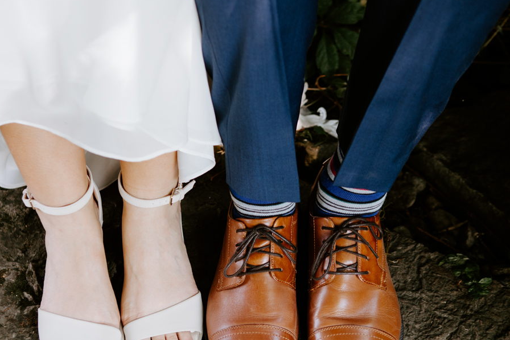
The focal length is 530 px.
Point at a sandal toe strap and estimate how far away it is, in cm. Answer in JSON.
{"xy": [76, 332], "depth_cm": 57.2}
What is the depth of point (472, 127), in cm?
81.6
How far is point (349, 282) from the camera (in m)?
0.582
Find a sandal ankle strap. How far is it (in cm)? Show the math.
Position in the image: (69, 207)
Endpoints: (26, 205), (100, 197)
Size in the image = √((100 - 26)² + (205 - 197)²) = 74 px
True size ≈ 8.2 cm
Distance from the camera = focal length × true size / size in the image = 530 × 8.2 / 74 = 58.7 cm
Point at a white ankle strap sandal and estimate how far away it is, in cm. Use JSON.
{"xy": [75, 327], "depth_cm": 57.4}
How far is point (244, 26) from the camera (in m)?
0.460
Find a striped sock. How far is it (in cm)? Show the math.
Position in the image: (344, 195)
Endpoints: (319, 179), (376, 213)
Size in the image = √((376 - 319)² + (213 - 179)²) = 66 px
True size ≈ 7.7 cm
Distance from the camera = focal length × true size / size in the image = 530 × 7.7 / 66 = 61.8 cm
